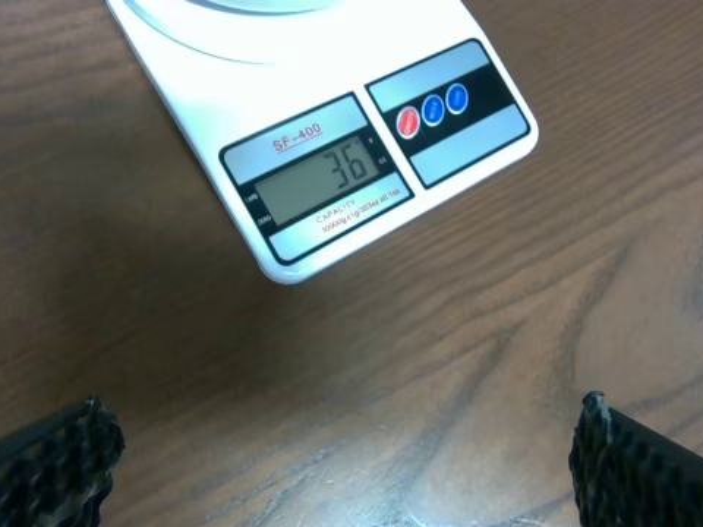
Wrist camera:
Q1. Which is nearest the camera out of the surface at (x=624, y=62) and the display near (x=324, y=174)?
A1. Looks like the display near (x=324, y=174).

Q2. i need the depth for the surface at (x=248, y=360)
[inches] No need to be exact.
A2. The surface at (x=248, y=360) sits about 8 inches away.

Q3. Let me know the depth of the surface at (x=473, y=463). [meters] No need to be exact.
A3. About 0.20 meters.

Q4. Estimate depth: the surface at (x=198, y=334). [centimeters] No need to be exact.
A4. It's about 19 centimeters away.

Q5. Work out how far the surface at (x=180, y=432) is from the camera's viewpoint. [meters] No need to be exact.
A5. 0.18 meters.

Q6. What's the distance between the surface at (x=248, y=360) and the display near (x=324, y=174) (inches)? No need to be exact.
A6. ~3 inches

